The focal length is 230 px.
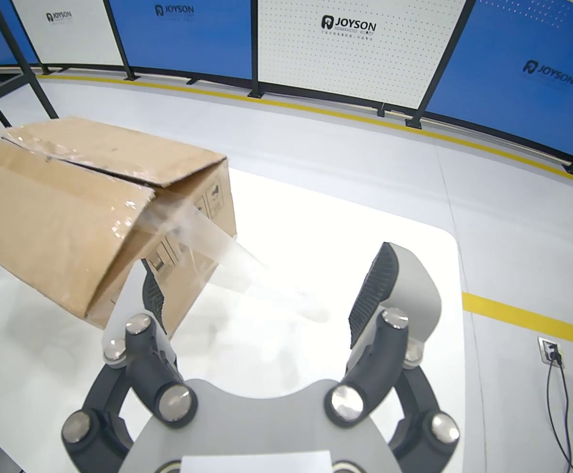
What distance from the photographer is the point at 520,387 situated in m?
0.898

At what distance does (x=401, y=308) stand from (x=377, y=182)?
161.5cm

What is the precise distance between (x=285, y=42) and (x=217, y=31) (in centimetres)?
61.0

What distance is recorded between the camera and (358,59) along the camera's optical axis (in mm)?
1882

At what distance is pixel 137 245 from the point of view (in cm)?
21.1

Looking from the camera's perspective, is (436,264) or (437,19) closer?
(436,264)

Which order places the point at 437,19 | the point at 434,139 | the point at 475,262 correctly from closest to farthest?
the point at 475,262 → the point at 437,19 → the point at 434,139

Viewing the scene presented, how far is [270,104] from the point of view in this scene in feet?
6.934

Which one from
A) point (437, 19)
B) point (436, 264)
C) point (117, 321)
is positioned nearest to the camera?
point (117, 321)

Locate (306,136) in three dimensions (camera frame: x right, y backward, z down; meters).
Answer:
(0.148, -1.812, -0.764)

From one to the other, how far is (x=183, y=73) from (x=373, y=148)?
2.032m

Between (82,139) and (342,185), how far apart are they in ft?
4.524

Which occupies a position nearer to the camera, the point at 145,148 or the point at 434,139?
the point at 145,148

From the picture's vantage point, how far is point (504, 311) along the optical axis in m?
1.101

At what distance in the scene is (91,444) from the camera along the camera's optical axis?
55 mm

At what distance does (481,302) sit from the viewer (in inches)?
44.16

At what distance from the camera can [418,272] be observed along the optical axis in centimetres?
8.4

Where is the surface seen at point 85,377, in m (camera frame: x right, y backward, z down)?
(-0.261, -0.276, 0.184)

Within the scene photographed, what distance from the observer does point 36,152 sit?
0.229 meters

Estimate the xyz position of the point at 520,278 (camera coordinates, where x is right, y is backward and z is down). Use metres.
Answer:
(1.211, -1.202, 0.219)

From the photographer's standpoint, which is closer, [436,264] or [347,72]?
[436,264]

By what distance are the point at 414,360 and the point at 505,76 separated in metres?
2.560

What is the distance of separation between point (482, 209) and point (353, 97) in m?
1.411
